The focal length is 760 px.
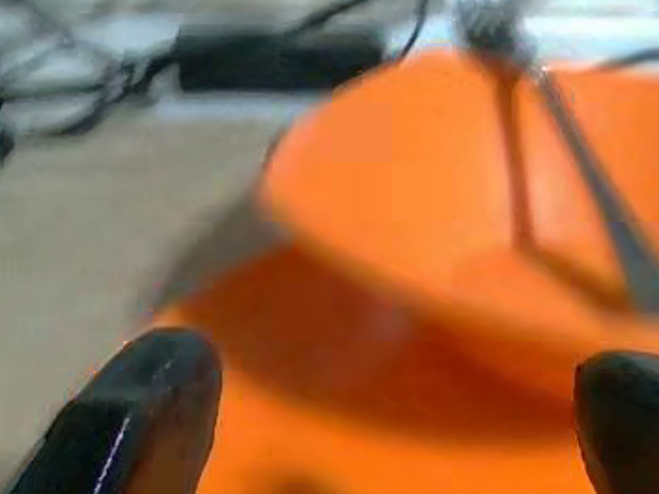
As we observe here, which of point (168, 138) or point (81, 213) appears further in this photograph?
point (168, 138)

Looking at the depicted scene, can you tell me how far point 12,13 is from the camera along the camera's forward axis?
50.5cm

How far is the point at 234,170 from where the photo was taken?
14.72 inches

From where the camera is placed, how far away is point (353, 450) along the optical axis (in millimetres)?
181

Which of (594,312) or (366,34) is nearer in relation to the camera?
(594,312)

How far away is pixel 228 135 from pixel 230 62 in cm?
8.3

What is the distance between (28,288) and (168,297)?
5.3 centimetres

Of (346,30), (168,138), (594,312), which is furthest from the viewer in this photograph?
(346,30)

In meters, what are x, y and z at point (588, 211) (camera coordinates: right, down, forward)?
(0.092, -0.012, 0.268)

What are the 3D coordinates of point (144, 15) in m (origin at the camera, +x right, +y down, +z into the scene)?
(-0.125, -0.155, 0.523)

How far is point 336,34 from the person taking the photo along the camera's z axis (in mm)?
500

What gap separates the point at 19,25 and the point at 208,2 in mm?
124

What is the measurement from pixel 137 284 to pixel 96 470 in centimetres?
21.2

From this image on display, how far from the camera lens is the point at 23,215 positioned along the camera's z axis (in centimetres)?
32.8

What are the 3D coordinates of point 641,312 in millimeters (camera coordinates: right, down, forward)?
(93, 20, 223)

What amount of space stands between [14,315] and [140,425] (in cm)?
20.2

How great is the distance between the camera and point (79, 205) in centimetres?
33.6

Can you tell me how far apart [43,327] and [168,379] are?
0.179 m

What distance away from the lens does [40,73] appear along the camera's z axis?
0.487 m

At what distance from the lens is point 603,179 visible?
0.247m

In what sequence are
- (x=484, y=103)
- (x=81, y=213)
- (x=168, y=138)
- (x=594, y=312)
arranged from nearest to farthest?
(x=594, y=312) < (x=484, y=103) < (x=81, y=213) < (x=168, y=138)

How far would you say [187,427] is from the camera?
89 mm

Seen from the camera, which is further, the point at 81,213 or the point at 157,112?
the point at 157,112
